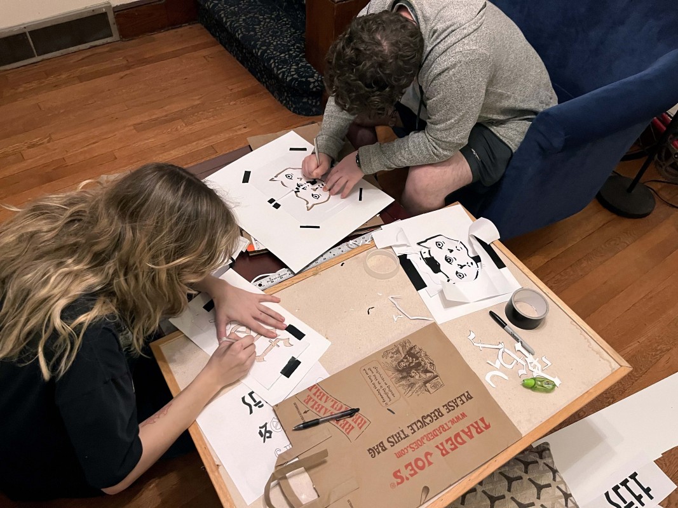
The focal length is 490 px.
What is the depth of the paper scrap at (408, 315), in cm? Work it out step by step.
Edges: (389, 296), (428, 322)
True span ≈ 10.3 cm
Apparent span = √((428 - 389)² + (322 - 296)²) = 47 px
Distance = focal length × true span / apparent span = 490 × 10.3 / 47 = 107.4 cm
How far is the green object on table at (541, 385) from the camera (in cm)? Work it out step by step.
Edges: (521, 382), (557, 386)
True span ≈ 7.0 cm
Apparent span = √((557 - 521)² + (386 - 382)²) = 36 px
Distance = focal length × true span / apparent span = 490 × 7.0 / 36 = 95.3 cm
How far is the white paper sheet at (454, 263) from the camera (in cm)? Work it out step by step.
Edges: (404, 271), (498, 233)
True span ≈ 24.6 cm
Apparent span = √((498 - 404)² + (271 - 233)²) = 101 px
Distance = focal length × true span / apparent span = 490 × 24.6 / 101 = 119.3 cm
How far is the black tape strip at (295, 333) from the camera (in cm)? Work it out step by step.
Edges: (287, 326), (303, 338)
True span ≈ 4.2 cm
Apparent span = √((303 - 287)² + (338 - 326)²) = 20 px
Distance = focal length × true span / apparent span = 490 × 4.2 / 20 = 102.9 cm
